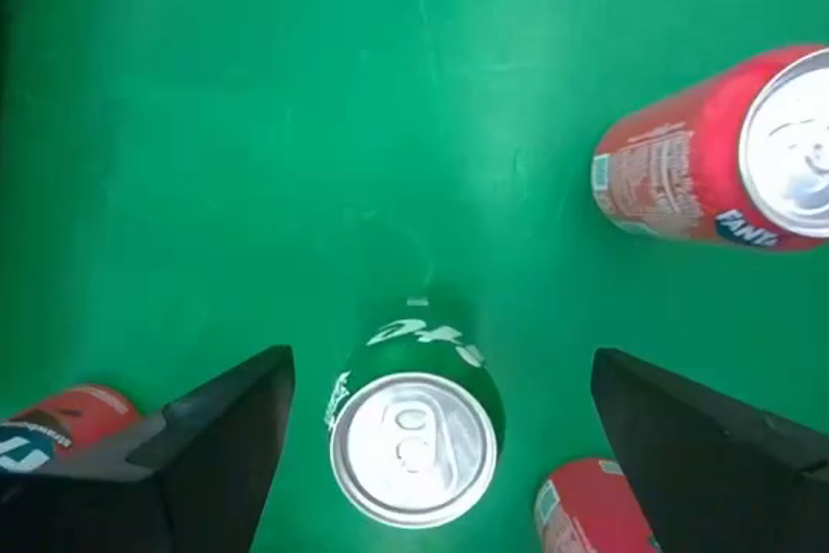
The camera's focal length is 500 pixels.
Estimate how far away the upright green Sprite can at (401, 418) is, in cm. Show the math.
Actual span ≈ 6.0 cm
Edge pixels: (329, 447), (495, 382)
Apparent span = √((495 − 329)² + (447 − 382)²) = 178 px
Depth = focal length × actual span ÷ apparent span = 500 × 6.0 ÷ 178 = 16.9 cm
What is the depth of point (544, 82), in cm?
25.7
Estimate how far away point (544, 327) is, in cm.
27.6
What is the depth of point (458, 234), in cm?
27.0
